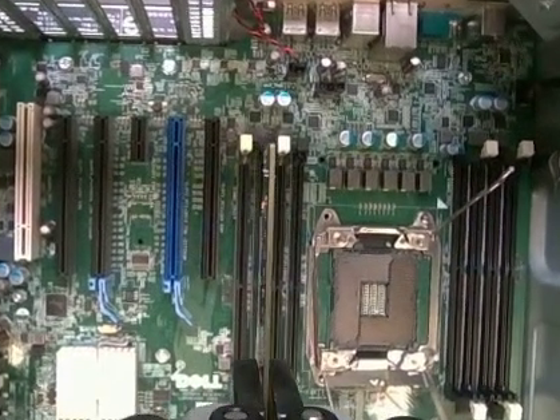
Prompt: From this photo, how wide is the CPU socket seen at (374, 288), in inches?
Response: 3.0 inches

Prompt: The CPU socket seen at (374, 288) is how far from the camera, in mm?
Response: 304 millimetres

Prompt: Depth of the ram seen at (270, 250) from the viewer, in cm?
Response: 30.1 centimetres

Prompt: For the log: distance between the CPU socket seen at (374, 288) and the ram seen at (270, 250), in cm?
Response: 6.5 centimetres

